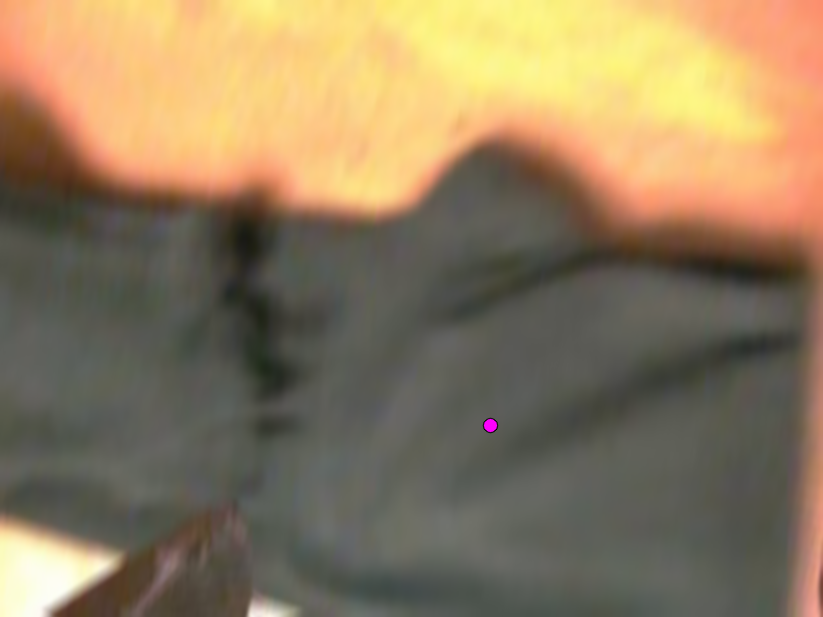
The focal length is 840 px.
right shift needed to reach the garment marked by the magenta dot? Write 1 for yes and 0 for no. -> 0
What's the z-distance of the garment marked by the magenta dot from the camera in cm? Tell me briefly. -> Maybe 29.9 centimetres.
